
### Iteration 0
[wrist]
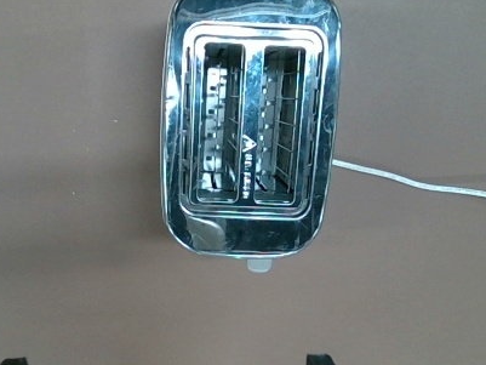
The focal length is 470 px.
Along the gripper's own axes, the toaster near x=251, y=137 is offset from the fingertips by 0.06 metres to the right, 0.08 metres up and 0.26 metres forward.

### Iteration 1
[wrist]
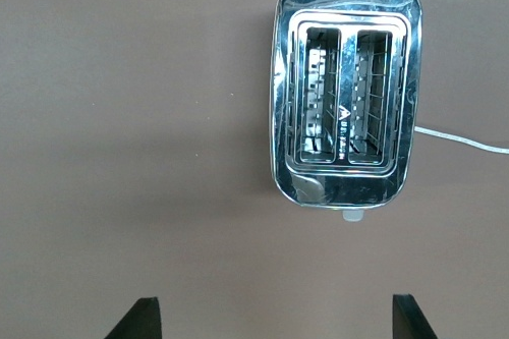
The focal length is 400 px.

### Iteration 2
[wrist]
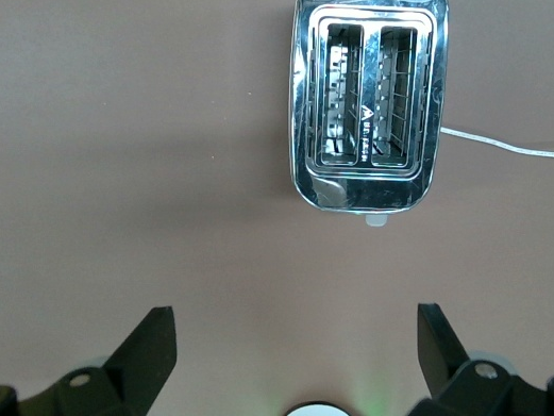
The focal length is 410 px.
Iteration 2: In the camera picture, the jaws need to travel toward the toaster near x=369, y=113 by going up.

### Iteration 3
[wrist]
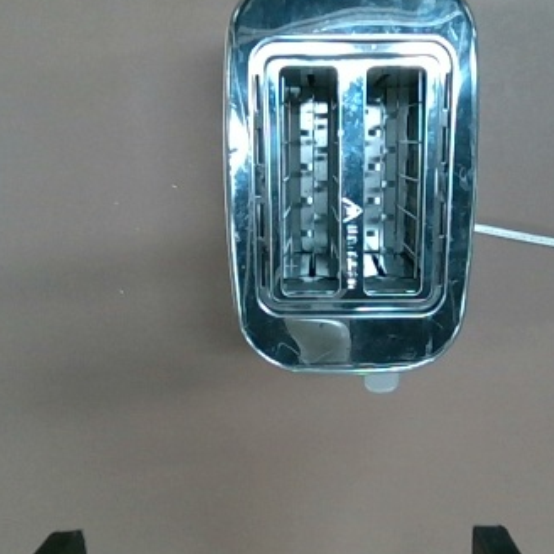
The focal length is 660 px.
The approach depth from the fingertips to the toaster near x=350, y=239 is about 0.26 metres.
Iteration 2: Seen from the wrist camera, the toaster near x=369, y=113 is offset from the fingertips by 0.06 metres to the right.
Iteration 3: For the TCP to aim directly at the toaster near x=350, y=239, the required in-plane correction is 0.03 metres to the right and 0.07 metres up.
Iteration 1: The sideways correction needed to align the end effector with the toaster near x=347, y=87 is 0.06 metres to the right.
